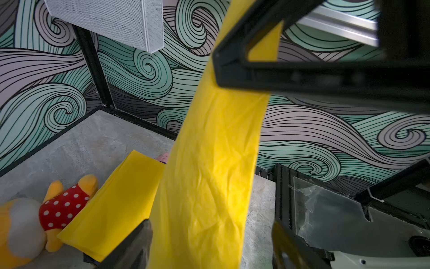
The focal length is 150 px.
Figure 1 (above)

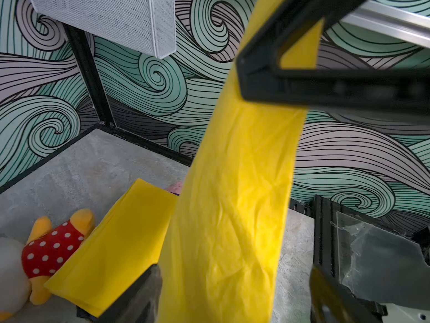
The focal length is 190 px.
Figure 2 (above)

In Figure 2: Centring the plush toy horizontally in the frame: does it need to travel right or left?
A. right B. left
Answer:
A. right
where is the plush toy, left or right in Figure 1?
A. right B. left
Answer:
B. left
